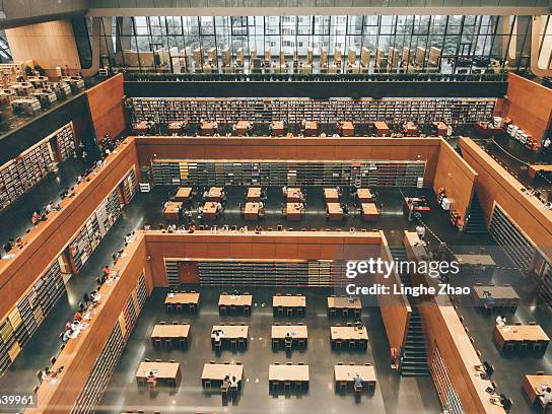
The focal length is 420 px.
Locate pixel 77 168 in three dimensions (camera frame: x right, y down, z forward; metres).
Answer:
(-8.57, -1.64, 18.17)

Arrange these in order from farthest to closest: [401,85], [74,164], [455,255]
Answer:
[401,85] > [74,164] > [455,255]

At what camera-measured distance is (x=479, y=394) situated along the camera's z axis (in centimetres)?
1007

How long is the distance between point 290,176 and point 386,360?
34.0 ft

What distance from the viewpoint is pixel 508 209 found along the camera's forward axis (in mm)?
16066

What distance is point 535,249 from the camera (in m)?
14.5

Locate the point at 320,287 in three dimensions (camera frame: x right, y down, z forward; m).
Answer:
(1.83, 3.35, 17.38)

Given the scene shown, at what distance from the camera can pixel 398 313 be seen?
44.6 feet

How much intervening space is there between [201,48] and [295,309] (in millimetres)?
15777

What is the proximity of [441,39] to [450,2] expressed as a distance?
1.93 metres

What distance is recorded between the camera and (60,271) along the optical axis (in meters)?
14.4

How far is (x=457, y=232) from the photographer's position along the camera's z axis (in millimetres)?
17214

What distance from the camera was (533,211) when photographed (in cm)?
1449

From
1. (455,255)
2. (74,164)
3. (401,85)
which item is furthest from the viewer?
(401,85)

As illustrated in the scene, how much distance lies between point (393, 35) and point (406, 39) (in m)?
0.76

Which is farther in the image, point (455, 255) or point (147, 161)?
point (147, 161)

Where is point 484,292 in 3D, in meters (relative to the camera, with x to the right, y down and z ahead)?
(6.85, 2.82, 13.74)

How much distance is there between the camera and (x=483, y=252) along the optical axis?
627 inches

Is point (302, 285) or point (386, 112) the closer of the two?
point (302, 285)

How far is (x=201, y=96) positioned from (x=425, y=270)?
1513 centimetres

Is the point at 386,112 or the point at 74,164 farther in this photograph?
the point at 386,112

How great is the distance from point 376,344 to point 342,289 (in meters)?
3.00

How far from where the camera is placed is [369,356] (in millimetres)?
14156
